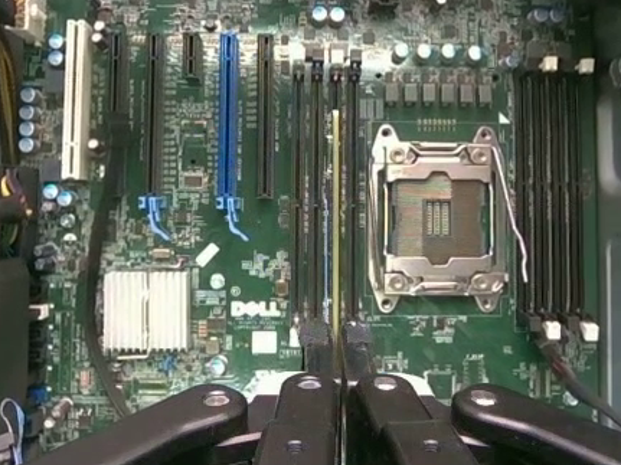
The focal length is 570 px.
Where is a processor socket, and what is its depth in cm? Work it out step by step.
Position in the image: (435, 229)
Edge pixels: (437, 143), (437, 295)
Apparent size = 295 - 143 = 152 px
True size ≈ 8.4 cm
Depth = focal length · true size / apparent size = 570 · 8.4 / 152 = 31.5 cm
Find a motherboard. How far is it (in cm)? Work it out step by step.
Position in the image: (349, 143)
Edge pixels: (44, 202), (594, 171)
Apparent size = √((594 - 44)² + (202 - 171)²) = 551 px
True size ≈ 30.3 cm
Depth = focal length · true size / apparent size = 570 · 30.3 / 551 = 31.3 cm
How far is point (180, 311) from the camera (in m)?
0.301
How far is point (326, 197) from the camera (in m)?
0.313
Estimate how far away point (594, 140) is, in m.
0.320
